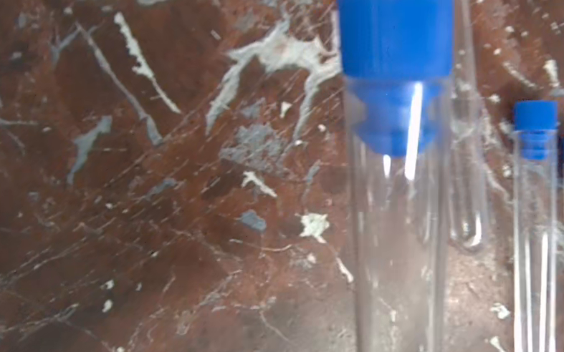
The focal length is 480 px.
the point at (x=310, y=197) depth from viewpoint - 16.9 cm
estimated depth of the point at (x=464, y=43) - 16.8 cm
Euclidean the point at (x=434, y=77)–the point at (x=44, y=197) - 13.8 cm
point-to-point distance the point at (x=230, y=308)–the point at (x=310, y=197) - 4.3 cm
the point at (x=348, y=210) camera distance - 17.0 cm
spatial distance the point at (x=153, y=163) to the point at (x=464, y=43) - 11.3 cm
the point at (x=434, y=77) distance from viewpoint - 5.8 cm
